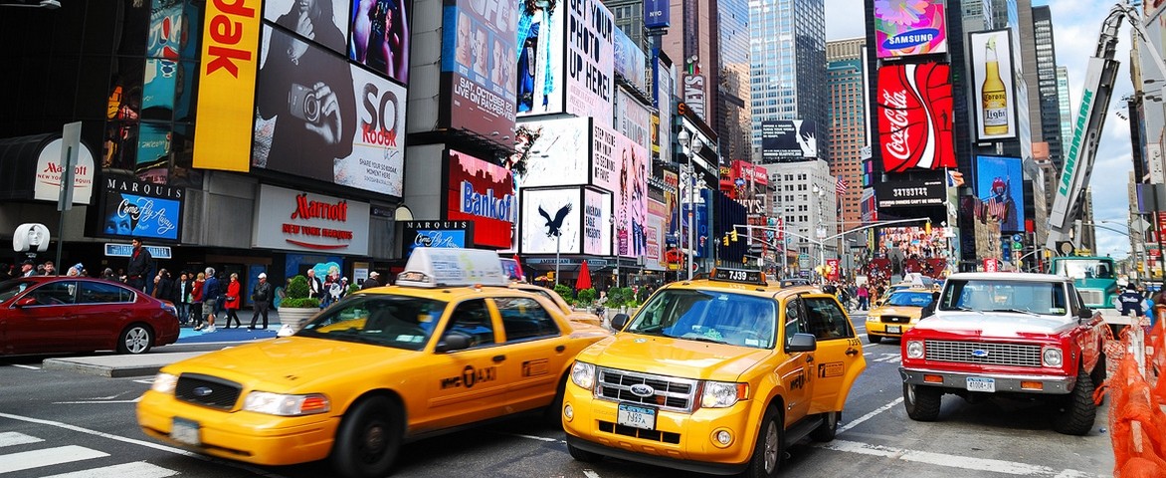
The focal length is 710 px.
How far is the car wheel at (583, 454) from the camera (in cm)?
612.1
